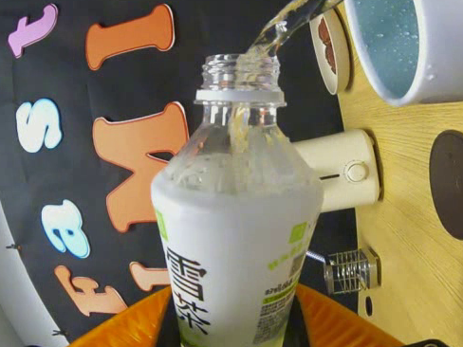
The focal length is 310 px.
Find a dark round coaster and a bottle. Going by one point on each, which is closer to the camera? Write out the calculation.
Dark round coaster: pixel (458, 185), depth ≈ 18.1 cm
Bottle: pixel (232, 249), depth ≈ 8.3 cm
Comparison: 8.3 < 18.1
Answer: bottle
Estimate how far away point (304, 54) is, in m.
0.658
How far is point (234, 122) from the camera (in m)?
0.093
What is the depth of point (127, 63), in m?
0.762
